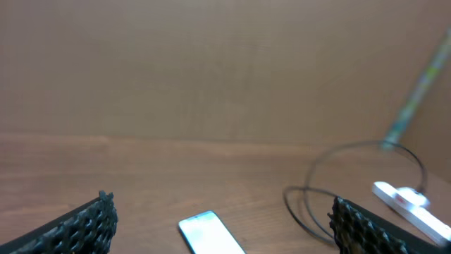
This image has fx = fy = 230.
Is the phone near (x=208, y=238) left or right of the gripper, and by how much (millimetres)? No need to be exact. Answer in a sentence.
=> My estimate is 28 millimeters left.
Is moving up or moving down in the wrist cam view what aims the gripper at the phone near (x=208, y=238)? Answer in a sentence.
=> Go down to aim at the phone near (x=208, y=238).
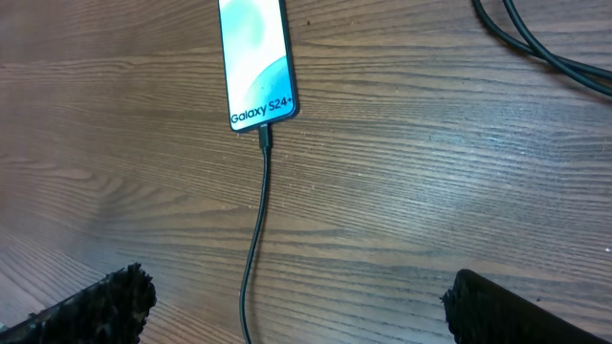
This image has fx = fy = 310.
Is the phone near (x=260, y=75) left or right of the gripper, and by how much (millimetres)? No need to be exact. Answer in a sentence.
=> My estimate is 43 millimeters left.
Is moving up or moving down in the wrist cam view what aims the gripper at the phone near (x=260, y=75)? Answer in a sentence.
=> Go up to aim at the phone near (x=260, y=75).
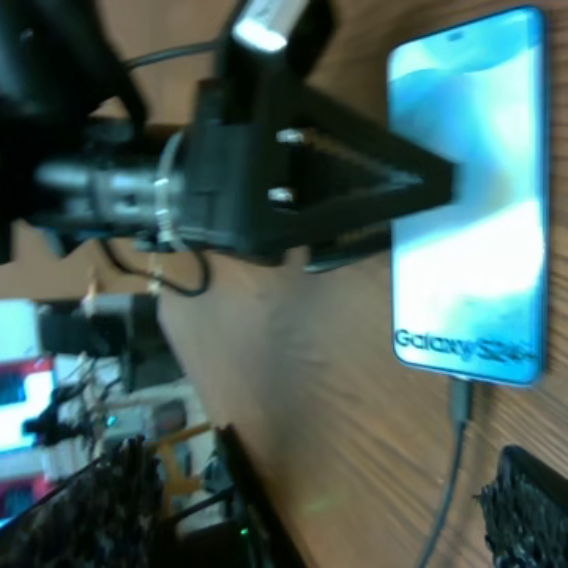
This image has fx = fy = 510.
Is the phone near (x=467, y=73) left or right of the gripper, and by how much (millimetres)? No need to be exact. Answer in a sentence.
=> My estimate is 60 millimeters right.
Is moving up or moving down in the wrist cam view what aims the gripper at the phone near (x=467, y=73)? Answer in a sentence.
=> Go up to aim at the phone near (x=467, y=73).
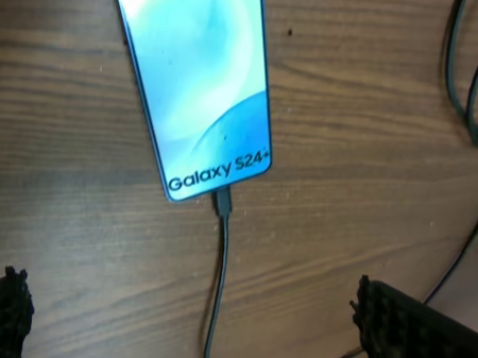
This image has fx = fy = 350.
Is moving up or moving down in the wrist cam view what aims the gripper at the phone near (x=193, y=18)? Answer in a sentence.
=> Go up to aim at the phone near (x=193, y=18).
